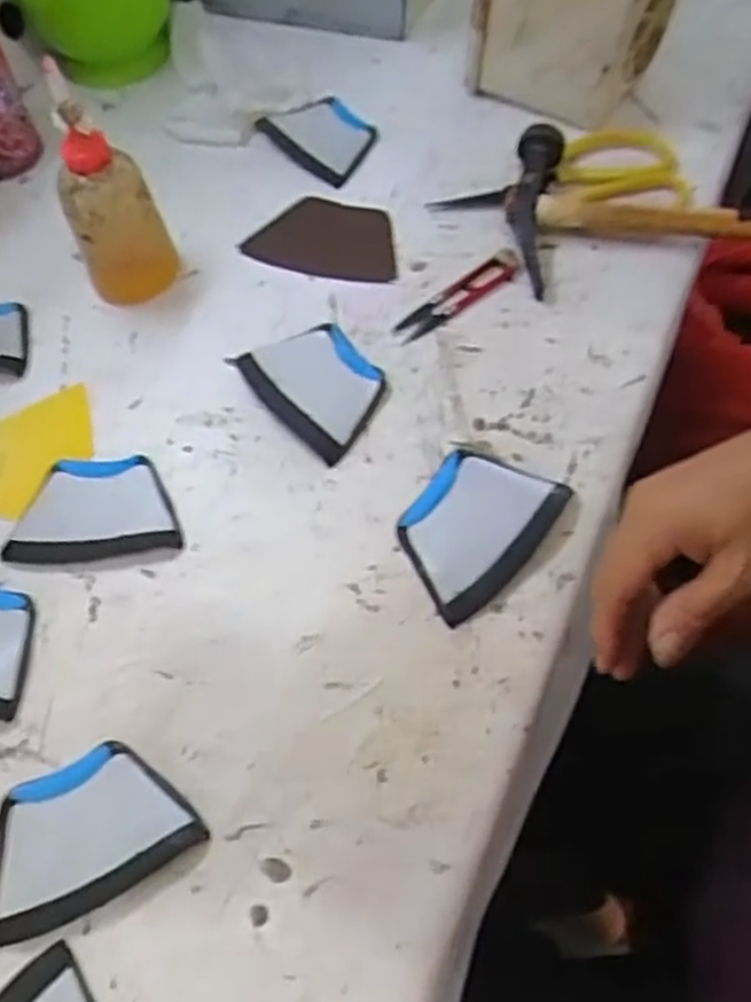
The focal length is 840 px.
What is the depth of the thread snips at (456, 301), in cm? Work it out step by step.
Edge pixels: (397, 333), (514, 253)
Real size ≈ 9.7 cm
Size in the image = sqrt((514 - 397)^2 + (333 - 253)^2) = 142 px
Depth = focal length * real size / size in the image = 840 * 9.7 / 142 = 57.4 cm
